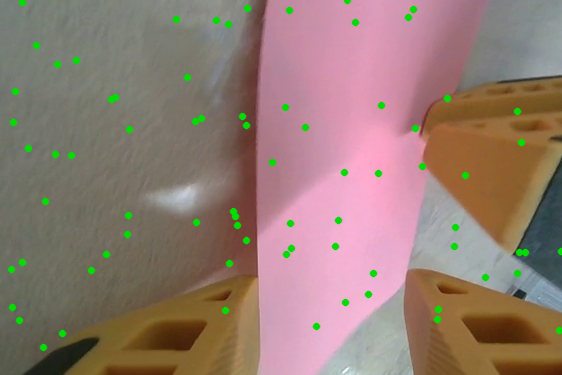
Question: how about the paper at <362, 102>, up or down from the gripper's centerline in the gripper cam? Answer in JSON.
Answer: {"value": "up"}

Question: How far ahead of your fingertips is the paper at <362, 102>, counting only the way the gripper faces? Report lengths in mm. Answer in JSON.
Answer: {"value_mm": 41}

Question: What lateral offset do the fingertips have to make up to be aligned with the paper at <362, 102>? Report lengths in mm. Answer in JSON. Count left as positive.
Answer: {"left_mm": -9}

